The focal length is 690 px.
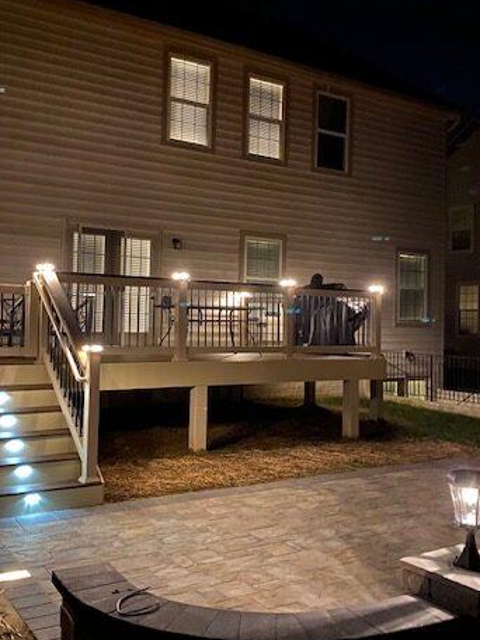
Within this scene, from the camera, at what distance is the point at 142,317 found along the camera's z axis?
39.7 ft

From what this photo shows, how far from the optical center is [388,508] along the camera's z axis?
7.03 meters

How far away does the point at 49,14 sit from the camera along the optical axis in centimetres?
1128

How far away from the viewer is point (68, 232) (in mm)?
11578

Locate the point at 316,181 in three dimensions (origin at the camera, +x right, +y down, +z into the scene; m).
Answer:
(1.60, -2.90, 14.35)

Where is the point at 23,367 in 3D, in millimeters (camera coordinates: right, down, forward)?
(-2575, 556, 8180)

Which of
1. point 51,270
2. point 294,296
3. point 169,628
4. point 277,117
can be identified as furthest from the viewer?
point 277,117

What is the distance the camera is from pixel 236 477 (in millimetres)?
8250

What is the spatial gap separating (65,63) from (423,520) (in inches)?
361

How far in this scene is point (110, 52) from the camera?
11885mm

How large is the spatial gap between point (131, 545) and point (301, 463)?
3.76 meters

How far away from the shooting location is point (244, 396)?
13.9 m

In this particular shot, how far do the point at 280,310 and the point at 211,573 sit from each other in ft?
26.6

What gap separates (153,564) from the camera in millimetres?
5259

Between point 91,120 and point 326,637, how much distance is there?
408 inches

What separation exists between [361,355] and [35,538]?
22.9 feet

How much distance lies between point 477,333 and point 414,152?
10227 mm

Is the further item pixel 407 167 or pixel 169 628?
pixel 407 167

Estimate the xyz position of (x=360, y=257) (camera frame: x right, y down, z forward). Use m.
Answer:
(2.62, -1.37, 14.99)

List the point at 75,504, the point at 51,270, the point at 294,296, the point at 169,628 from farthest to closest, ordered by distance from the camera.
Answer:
the point at 294,296 > the point at 51,270 > the point at 75,504 > the point at 169,628

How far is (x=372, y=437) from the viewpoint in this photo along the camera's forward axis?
1102 cm

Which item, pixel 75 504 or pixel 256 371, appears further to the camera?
pixel 256 371
